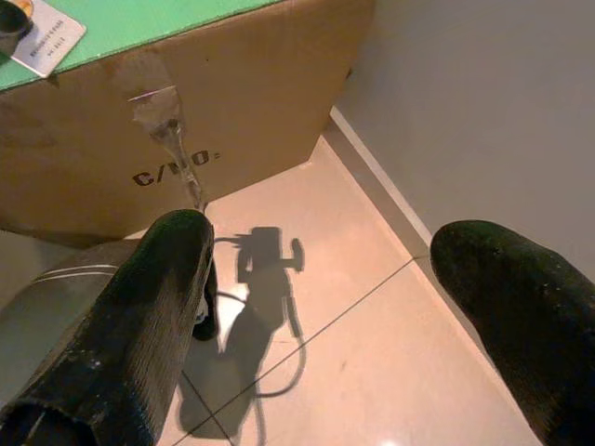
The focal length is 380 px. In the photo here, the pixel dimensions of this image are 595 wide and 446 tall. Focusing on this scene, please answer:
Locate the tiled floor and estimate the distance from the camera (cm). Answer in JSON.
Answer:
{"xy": [354, 307], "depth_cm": 74.0}

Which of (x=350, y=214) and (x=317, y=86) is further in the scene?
(x=350, y=214)

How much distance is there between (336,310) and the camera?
73.4 cm

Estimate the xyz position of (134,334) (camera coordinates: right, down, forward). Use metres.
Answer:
(-0.026, 0.018, 0.060)

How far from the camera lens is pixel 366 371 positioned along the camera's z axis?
0.71 metres

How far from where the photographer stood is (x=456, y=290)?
9.2 centimetres

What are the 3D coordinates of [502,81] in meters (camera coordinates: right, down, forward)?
(0.225, -0.152, 0.410)

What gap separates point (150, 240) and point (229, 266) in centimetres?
66.4

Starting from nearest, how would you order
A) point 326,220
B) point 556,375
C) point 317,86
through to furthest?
point 556,375
point 317,86
point 326,220

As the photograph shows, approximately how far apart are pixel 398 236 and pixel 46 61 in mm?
665

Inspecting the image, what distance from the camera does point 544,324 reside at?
2.59 inches

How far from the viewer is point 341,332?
2.376 ft

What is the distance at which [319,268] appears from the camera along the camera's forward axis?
2.469ft

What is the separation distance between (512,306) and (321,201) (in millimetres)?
717

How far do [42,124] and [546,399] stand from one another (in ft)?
1.34

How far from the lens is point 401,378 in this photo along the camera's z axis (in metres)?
0.71

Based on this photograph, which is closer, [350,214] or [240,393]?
[240,393]

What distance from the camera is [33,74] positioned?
0.934 feet
